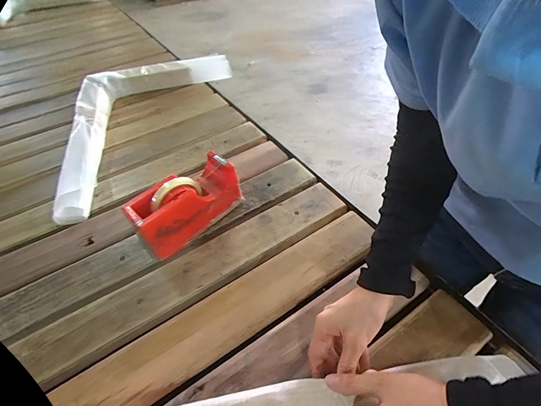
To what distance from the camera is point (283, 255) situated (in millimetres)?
540

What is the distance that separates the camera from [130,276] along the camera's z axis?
526 millimetres

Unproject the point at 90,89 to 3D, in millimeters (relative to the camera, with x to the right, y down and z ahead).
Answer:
(-505, -320, 838)

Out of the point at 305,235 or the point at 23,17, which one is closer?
the point at 305,235

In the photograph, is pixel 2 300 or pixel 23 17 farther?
pixel 23 17

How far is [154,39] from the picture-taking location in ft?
4.065

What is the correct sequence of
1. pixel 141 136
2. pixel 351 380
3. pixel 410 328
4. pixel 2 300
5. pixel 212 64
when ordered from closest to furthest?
pixel 351 380 → pixel 410 328 → pixel 2 300 → pixel 141 136 → pixel 212 64

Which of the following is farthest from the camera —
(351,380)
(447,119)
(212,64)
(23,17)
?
(23,17)

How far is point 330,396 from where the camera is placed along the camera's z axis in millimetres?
334

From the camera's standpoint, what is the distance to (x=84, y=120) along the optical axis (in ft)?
2.448

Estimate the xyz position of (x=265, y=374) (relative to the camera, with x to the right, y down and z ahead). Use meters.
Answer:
(-0.006, 0.238, 0.413)

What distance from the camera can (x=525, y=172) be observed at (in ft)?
0.678

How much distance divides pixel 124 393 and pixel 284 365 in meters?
0.220

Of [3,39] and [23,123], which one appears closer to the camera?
[23,123]

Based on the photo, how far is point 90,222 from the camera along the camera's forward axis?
609mm

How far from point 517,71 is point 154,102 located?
91.5cm

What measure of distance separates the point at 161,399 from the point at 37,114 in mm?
895

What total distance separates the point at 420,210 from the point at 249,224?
0.317m

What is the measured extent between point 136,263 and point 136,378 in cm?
19.1

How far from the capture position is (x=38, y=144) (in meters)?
0.777

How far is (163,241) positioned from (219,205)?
0.121 meters

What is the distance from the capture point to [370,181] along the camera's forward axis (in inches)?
65.80

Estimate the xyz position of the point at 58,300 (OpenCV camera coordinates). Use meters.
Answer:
(-0.355, 0.163, 0.500)
